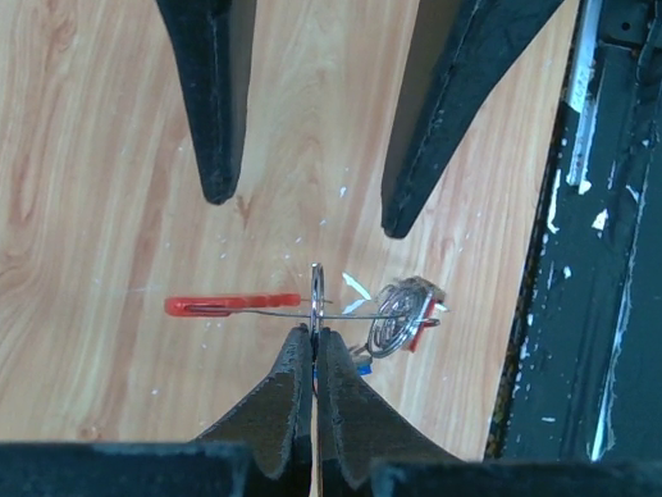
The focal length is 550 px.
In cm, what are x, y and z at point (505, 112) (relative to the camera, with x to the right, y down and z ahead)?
(12.5, -9.8, 40.3)

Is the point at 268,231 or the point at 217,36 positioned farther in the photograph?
the point at 268,231

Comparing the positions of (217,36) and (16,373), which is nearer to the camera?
(217,36)

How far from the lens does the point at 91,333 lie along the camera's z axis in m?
0.388

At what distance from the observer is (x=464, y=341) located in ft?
1.283

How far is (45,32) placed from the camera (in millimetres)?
403

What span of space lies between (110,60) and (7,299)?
0.613 feet

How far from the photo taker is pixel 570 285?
1.297 ft

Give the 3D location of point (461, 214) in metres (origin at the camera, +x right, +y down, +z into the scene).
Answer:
(0.093, -0.024, 0.398)

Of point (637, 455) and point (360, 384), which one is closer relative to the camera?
point (360, 384)

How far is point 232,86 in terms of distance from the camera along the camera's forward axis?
0.102m

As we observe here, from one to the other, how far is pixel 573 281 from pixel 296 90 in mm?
240

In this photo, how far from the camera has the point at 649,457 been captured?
1.260ft

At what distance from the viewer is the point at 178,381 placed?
1.267 ft

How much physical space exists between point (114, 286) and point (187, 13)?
33.5 centimetres

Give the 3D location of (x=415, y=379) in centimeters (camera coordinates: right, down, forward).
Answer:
(5.9, 9.3, 38.9)

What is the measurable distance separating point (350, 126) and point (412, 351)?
0.166 m

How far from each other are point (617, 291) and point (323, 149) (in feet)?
0.762

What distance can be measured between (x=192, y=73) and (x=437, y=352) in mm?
327

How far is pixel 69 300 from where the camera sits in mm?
389

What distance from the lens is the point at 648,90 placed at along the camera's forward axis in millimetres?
403
